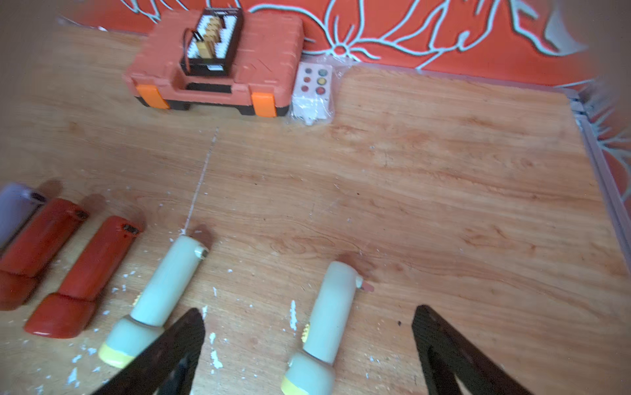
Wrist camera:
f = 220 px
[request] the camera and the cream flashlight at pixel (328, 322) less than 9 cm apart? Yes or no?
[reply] No
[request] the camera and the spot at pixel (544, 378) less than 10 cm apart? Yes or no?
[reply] No
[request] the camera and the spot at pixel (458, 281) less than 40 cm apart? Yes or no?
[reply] Yes
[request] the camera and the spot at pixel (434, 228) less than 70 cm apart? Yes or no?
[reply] Yes
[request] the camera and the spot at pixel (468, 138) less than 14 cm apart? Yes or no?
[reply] No
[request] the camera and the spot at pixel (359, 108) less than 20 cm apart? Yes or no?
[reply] No
